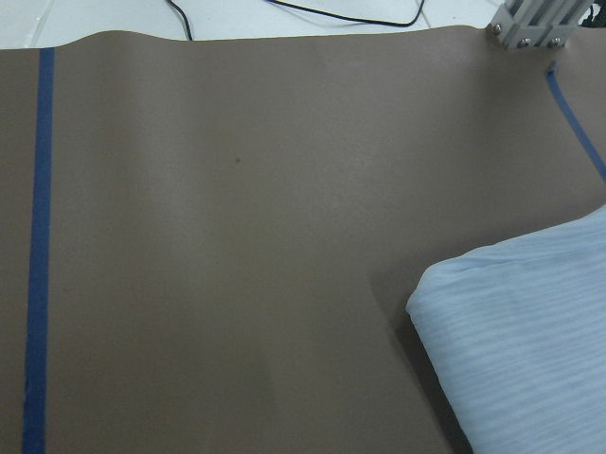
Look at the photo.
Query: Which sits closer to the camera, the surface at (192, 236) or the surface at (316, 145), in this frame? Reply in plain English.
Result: The surface at (192, 236) sits closer.
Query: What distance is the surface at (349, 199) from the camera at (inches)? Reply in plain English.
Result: 12 inches or so.
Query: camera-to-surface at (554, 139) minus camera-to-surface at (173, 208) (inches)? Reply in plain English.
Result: Around 3 inches deeper.
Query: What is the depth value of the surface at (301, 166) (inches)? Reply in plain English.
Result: About 12 inches from the camera.
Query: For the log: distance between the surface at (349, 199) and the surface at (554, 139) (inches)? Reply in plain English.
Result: Somewhere around 7 inches.
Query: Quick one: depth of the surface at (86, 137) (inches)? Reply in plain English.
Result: Estimated at 11 inches.
